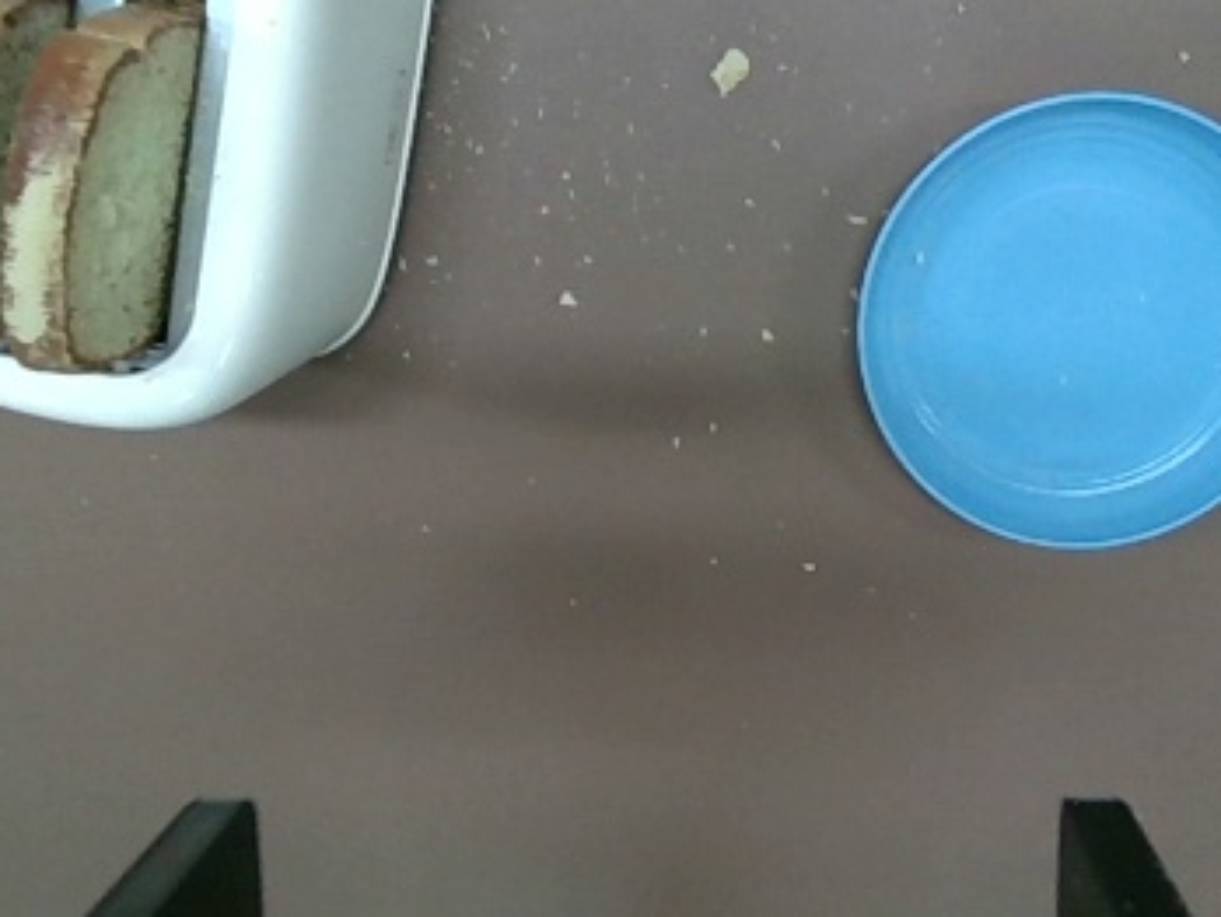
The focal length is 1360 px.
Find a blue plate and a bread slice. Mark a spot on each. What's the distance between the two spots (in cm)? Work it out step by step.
Blue plate: at (1093, 285), depth: about 59.3 cm
Bread slice: at (96, 162), depth: about 37.2 cm
Difference in the image plane: about 33.2 cm
Depth difference = 59.3 - 37.2 = 22.1 cm
Total distance = sqrt(difference in the image plane^2 + depth difference^2) = sqrt(33.2^2 + 22.1^2) = 39.9 cm
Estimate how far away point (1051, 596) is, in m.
0.626
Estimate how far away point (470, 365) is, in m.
0.604
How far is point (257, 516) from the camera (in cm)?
61.8
